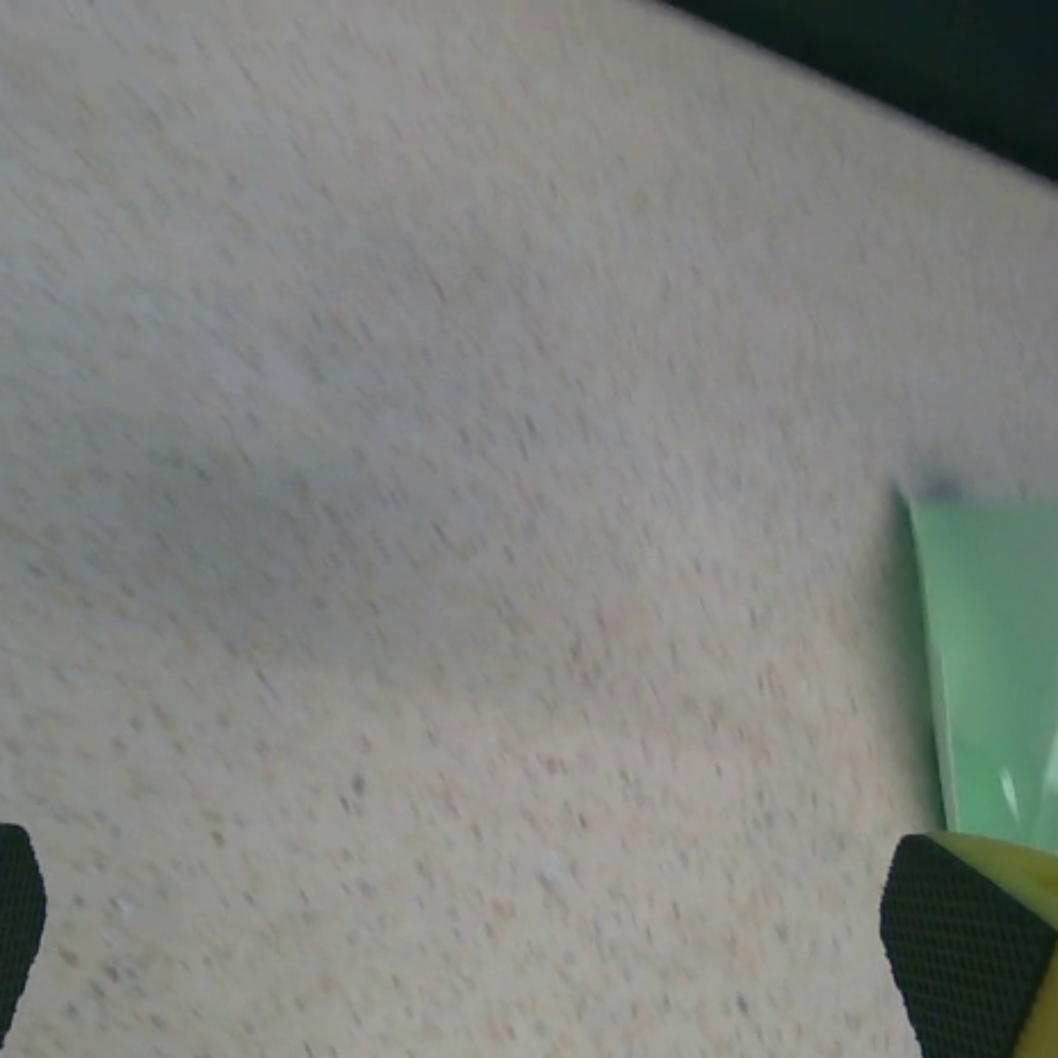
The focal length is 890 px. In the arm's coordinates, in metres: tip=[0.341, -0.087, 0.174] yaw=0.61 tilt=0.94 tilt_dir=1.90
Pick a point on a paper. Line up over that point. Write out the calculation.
Paper: pixel (1004, 568)
Where the gripper would land: (245, 908)
Gap right in the image ≈ 0.282 m
Gap up in the image ≈ 0.129 m
Image right, in the arm's axes = (cos(yaw), sin(yaw)) = (cos(0.61), sin(0.61)) = (0.820, 0.573)
Image up, in the arm's axes = (-sin(yaw), cos(yaw)) = (-0.573, 0.820)
Move = gap right * image right + gap up * image up = 0.282 * (0.820, 0.573) + 0.129 * (-0.573, 0.820) = (0.157, 0.267) m
New position = tip + move = (0.341, -0.087) + (0.157, 0.267) = (0.498, 0.180) m
Length of the move = sqrt(0.157^2 + 0.267^2) = 0.310 m
Lined up already (within 0.02 m)? 0.310 >= 0.02, so no
